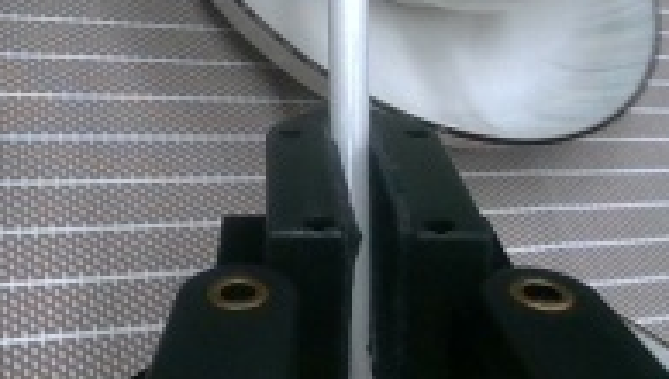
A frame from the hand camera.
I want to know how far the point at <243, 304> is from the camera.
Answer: The point at <243, 304> sits about 6.8 cm away.
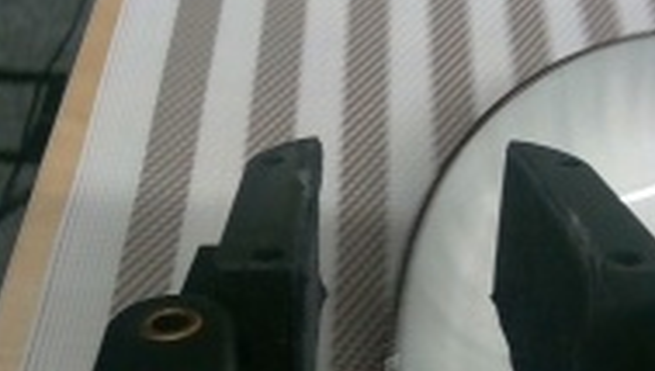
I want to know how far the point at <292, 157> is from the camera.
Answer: The point at <292, 157> sits about 10.3 cm away.
